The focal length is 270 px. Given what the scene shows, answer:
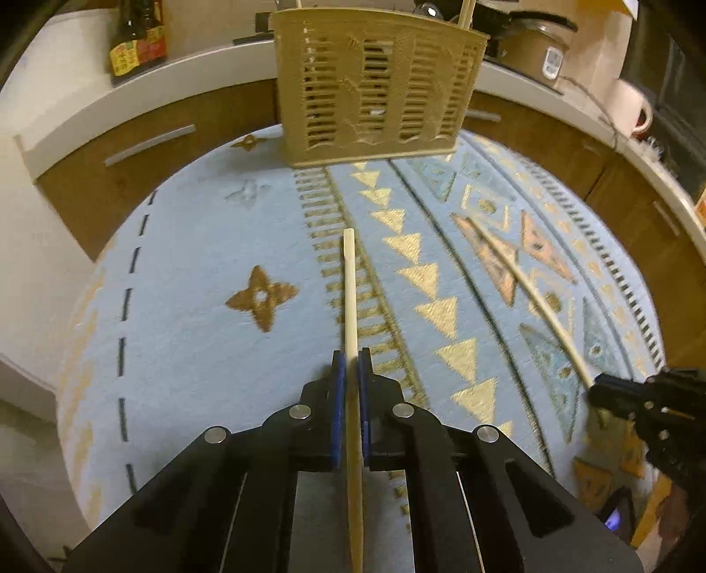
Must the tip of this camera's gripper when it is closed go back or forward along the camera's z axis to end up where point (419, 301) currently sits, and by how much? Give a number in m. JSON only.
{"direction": "forward", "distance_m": 0.024}

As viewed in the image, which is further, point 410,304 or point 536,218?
point 536,218

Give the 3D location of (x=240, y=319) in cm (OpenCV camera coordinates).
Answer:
(-6.3, 1.5, 14.3)

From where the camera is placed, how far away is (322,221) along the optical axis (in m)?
0.184

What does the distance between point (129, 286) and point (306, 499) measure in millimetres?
180

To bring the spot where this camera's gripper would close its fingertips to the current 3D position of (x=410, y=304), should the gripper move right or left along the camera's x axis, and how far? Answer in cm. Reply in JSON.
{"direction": "right", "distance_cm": 3.3}

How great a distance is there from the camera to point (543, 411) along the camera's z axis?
120mm

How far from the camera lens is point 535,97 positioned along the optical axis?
304 millimetres

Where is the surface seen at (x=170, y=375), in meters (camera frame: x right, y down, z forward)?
(-0.101, 0.046, 0.121)

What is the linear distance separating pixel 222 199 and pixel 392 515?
0.795ft

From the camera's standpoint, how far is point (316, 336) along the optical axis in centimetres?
14.0

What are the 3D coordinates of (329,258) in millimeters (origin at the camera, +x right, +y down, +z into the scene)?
(-14, -21, 167)

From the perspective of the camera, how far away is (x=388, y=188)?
8.22 inches

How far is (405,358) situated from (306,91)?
0.647 feet

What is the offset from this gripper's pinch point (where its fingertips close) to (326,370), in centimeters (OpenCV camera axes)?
(-1.3, 0.4, 0.0)

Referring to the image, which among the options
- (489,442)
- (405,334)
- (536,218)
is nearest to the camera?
(489,442)

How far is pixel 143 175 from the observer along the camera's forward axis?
26.7 cm

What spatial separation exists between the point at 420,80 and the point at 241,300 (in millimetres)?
220

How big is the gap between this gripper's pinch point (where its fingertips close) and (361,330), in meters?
0.020

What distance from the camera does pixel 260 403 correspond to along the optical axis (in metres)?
0.120

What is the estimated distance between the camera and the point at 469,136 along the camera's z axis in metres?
0.288

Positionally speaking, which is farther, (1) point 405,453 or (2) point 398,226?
(2) point 398,226

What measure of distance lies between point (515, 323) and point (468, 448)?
0.372ft

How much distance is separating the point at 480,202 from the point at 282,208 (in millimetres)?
167

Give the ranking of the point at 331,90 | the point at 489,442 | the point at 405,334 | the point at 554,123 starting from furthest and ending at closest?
the point at 554,123 → the point at 331,90 → the point at 405,334 → the point at 489,442

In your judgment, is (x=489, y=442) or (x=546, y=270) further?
(x=546, y=270)

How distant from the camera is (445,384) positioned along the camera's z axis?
5.11 inches
